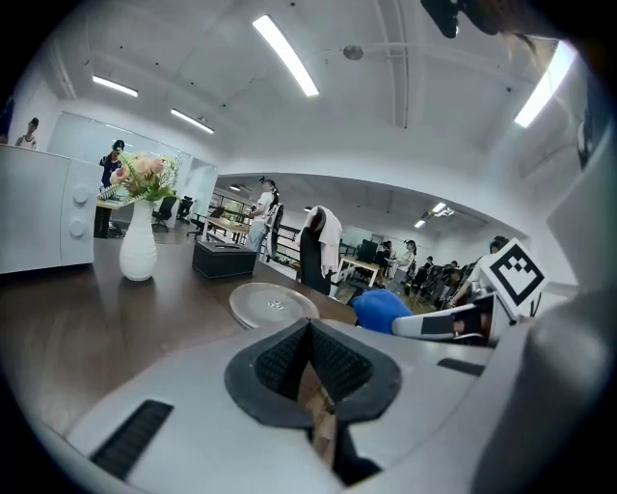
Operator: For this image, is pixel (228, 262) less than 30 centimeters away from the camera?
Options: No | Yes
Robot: No
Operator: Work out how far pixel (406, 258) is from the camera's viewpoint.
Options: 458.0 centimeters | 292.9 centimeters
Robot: 292.9 centimeters
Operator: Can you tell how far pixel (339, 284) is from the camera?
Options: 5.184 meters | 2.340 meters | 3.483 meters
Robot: 3.483 meters
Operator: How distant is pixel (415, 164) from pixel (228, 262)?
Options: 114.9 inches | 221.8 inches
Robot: 114.9 inches
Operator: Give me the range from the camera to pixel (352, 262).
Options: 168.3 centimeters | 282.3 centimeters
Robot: 282.3 centimeters
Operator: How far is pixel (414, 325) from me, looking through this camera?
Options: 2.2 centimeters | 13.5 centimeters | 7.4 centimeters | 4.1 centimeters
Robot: 13.5 centimeters
